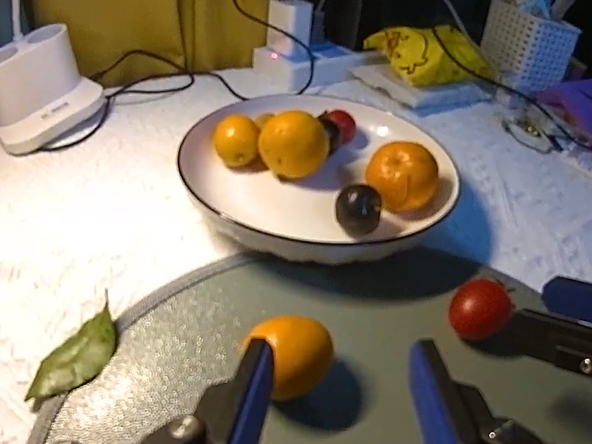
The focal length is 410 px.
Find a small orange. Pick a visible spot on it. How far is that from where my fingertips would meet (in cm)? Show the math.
Where the fingertips would meet: at (337, 356), depth ≈ 13.1 cm
Small orange: at (402, 169), depth ≈ 23.2 cm
Forward = object depth - fingertip depth = 23.2 - 13.1 = 10.1 cm
Right of the fingertips ≈ 3.7 cm
Down from the fingertips ≈ -8.1 cm
Total distance = √(forward² + right² + down²) = √(10.1² + 3.7² + (-8.1)²) = 13.5 cm
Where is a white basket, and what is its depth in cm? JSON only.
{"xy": [528, 49], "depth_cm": 41.4}
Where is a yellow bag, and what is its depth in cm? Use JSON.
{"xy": [413, 51], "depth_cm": 37.1}
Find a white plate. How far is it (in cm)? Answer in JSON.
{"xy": [279, 217], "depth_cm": 23.7}
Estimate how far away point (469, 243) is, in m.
0.256
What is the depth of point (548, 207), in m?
0.303
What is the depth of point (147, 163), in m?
0.267
